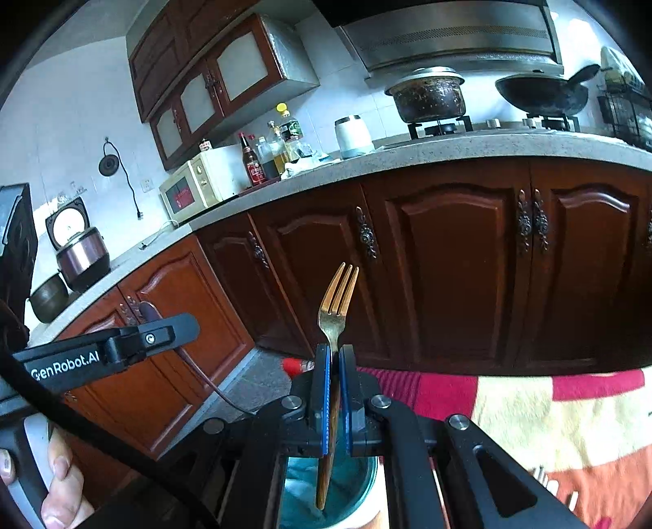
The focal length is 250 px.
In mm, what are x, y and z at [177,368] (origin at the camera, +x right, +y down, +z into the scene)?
(-657, 345, 915)

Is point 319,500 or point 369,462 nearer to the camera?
point 319,500

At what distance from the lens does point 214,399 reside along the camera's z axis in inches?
42.05

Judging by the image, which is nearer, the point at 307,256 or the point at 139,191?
the point at 307,256

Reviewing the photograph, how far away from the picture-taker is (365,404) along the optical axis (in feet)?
0.270

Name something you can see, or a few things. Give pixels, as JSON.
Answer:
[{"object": "teal cup", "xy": [351, 484]}, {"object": "gold fork", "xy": [336, 301]}]

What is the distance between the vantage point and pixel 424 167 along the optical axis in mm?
471

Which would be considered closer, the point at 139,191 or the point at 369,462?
the point at 369,462

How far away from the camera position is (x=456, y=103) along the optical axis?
0.483 m

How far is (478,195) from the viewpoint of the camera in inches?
17.74

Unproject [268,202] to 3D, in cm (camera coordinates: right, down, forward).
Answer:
(-18.3, -26.7, 72.0)

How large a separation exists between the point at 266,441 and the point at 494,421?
259 millimetres

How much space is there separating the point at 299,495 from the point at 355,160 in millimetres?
605

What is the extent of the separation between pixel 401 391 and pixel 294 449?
9.28 inches

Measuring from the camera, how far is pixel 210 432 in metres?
0.065

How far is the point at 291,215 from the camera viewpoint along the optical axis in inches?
28.16

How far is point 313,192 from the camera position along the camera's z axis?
0.635 metres

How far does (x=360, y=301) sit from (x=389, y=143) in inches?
27.25
